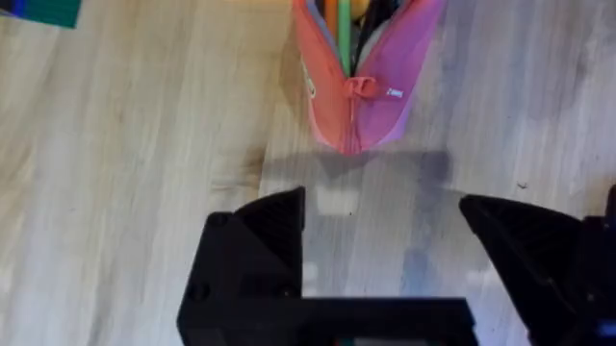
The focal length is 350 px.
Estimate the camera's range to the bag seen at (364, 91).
approximately 0.221 m
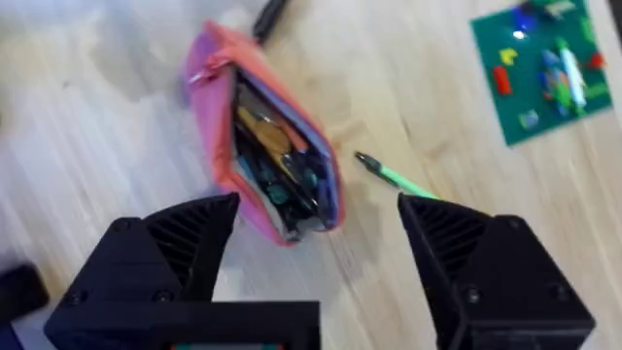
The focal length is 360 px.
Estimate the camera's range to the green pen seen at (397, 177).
approximately 0.404 m
